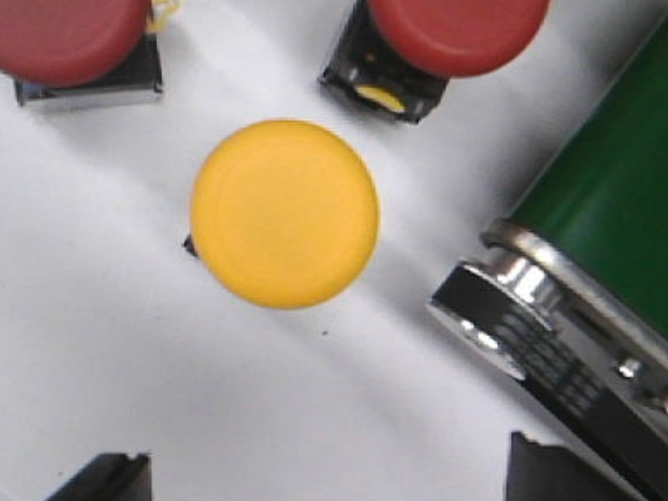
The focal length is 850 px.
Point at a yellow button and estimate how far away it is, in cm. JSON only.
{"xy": [284, 202], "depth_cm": 17.0}
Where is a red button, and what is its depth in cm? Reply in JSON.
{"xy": [52, 7], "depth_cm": 16.3}
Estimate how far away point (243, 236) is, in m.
0.170
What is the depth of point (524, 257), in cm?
18.6
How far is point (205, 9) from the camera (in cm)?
23.9
